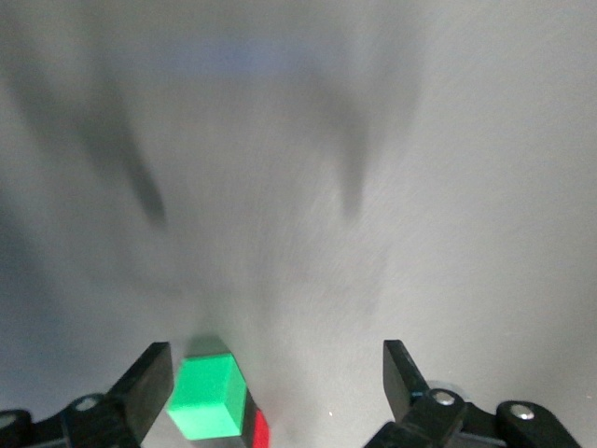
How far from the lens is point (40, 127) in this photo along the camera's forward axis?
0.518 ft

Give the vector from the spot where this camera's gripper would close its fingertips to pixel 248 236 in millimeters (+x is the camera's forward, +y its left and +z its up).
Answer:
(26, 17, 58)

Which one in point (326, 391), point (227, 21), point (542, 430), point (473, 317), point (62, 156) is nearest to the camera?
point (542, 430)

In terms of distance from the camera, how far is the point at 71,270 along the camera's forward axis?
8.00 inches

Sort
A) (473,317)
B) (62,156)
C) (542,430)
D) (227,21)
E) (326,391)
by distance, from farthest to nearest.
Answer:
(326,391)
(473,317)
(62,156)
(227,21)
(542,430)

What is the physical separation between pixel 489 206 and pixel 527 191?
1.9cm

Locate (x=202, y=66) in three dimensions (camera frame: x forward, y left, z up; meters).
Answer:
(0.145, 0.040, 0.065)

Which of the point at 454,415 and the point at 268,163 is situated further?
the point at 268,163

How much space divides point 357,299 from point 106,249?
0.14 m

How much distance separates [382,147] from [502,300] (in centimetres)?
12.8

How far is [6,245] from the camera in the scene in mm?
194

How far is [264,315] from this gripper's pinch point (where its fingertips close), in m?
0.06

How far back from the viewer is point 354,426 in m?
0.30

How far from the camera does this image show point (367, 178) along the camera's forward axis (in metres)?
0.17

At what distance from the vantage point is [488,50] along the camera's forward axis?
0.14 metres

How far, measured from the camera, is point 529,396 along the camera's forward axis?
27.3cm

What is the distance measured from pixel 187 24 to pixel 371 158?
0.09 metres

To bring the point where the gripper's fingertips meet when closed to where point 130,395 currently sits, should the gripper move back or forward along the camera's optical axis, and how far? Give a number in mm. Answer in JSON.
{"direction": "back", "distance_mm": 49}

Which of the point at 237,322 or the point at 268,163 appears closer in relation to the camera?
the point at 268,163

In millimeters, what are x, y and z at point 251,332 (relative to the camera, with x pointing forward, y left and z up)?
(232, 32, -67)

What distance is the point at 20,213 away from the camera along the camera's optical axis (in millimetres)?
182

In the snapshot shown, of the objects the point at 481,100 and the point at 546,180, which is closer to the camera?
the point at 481,100

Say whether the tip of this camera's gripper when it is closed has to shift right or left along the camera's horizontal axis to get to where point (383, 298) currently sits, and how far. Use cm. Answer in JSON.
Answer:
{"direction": "right", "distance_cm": 5.9}

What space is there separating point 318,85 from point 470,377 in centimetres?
23.1

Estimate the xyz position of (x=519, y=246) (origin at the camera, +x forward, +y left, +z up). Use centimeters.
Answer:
(19.5, -11.8, -1.0)

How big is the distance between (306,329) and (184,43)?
0.17 meters

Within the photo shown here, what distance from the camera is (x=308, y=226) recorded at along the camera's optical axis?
0.19 m
